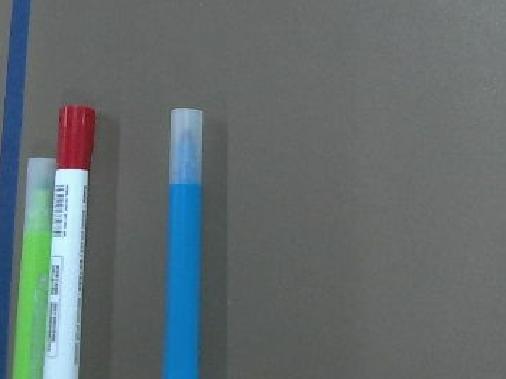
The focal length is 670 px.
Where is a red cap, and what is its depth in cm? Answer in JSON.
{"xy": [75, 117], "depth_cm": 32.3}
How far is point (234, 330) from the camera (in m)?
0.307
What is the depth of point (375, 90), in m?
0.321
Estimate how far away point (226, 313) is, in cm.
30.9
